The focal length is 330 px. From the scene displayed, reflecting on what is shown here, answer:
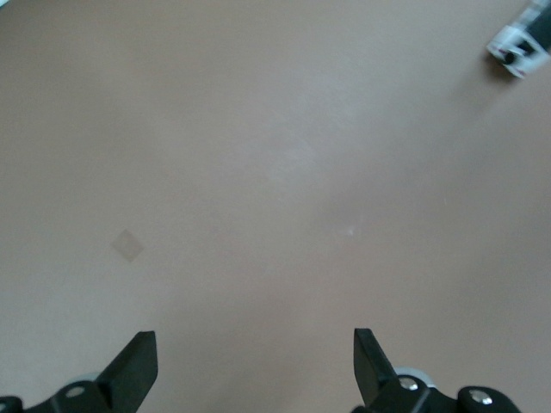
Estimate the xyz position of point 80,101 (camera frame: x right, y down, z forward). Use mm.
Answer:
(-215, -118, 359)

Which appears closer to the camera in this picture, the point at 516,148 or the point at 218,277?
the point at 218,277

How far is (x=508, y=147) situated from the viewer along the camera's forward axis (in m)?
0.398

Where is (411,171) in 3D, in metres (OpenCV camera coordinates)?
(0.154, -0.045, 0.387)

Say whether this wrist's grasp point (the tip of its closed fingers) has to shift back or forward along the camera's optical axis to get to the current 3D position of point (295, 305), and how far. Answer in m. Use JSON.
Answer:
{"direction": "forward", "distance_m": 0.204}

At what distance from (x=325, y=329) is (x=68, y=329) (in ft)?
0.900

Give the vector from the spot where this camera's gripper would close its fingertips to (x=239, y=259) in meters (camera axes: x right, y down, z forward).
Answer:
(-0.032, -0.008, 0.202)

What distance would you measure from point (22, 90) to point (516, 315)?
60.9cm

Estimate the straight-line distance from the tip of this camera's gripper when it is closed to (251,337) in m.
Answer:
0.214

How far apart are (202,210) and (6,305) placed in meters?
0.224

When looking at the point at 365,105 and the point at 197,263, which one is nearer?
the point at 197,263

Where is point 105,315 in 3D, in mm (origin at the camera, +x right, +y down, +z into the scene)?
(-183, 112, 351)

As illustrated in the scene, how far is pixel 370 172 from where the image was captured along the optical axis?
0.383m

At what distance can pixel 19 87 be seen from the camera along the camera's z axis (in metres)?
0.355

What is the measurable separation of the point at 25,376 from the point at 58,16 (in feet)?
1.260

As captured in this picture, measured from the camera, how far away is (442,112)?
393 millimetres

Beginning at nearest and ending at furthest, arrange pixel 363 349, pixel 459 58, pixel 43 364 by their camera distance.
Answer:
pixel 363 349
pixel 43 364
pixel 459 58

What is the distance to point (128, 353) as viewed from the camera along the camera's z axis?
5.04 inches

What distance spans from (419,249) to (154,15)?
0.402 meters

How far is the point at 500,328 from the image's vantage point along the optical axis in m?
0.386

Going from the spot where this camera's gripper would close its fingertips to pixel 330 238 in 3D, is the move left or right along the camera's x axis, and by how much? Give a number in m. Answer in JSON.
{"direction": "right", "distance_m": 0.069}

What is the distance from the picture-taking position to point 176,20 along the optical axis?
0.373m

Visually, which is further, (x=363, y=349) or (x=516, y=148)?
(x=516, y=148)

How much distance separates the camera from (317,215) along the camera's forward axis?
37.5 cm

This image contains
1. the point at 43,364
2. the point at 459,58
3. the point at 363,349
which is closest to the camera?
the point at 363,349

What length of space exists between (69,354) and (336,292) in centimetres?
29.1

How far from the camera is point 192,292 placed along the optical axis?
360mm
